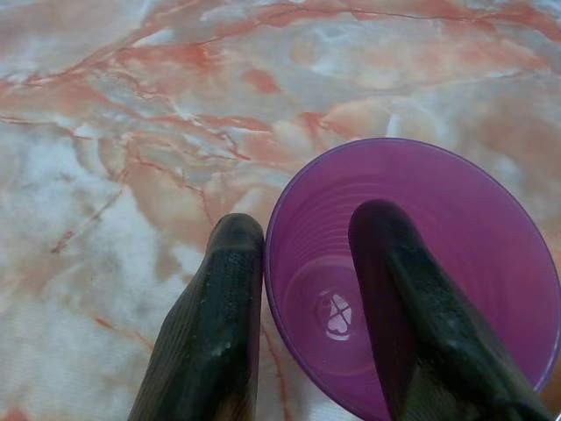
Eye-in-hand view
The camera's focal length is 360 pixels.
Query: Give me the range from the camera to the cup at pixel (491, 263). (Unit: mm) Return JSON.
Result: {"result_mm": 112}
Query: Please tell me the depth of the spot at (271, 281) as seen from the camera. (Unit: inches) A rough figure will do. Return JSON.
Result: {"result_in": 3}
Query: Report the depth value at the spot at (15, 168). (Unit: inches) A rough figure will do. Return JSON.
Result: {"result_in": 8}
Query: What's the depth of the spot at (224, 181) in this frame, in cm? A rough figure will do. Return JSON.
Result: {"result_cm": 20}
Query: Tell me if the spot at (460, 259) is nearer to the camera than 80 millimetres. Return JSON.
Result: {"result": false}
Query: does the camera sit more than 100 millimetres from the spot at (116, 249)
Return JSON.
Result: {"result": true}
